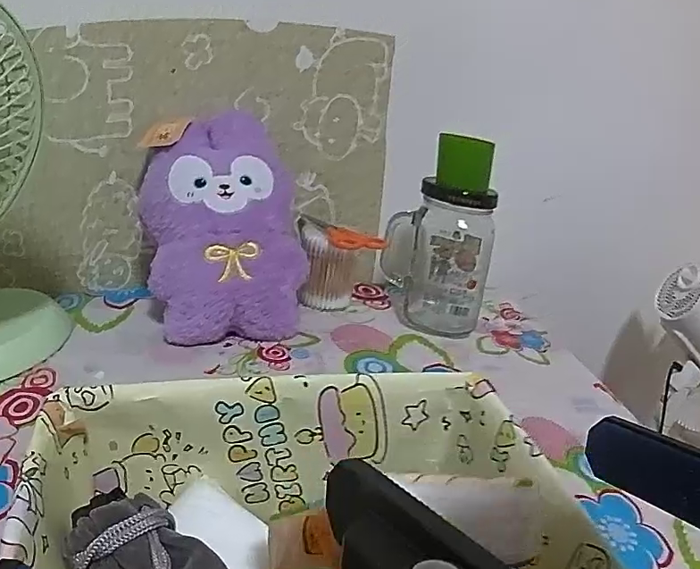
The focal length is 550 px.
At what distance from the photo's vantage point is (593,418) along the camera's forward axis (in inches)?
16.94

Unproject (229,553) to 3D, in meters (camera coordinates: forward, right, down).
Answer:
(0.187, -0.044, 0.101)

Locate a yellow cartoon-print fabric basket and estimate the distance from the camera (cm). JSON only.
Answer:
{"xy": [292, 420], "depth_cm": 23.0}

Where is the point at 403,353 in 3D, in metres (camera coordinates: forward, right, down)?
(0.484, 0.047, 0.059)

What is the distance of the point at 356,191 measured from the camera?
0.61 m

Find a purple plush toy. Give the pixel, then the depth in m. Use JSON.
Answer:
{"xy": [220, 223], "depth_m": 0.449}

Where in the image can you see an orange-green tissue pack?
(304,550)

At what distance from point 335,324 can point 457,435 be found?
0.904 feet

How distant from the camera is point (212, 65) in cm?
51.2

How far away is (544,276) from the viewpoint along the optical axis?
2.398 ft

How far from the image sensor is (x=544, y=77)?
62.9cm

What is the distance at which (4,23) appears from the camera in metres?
0.27

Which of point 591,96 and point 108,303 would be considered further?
point 591,96

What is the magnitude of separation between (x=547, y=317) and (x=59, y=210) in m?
0.64

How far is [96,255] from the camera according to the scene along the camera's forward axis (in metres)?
0.54

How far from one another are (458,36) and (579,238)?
0.32 m

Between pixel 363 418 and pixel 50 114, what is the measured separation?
44.0 cm

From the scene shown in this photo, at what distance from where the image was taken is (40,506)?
0.15 metres

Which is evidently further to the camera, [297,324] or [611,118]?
[611,118]

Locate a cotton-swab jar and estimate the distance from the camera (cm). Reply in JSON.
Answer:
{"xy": [328, 264], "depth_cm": 53.2}
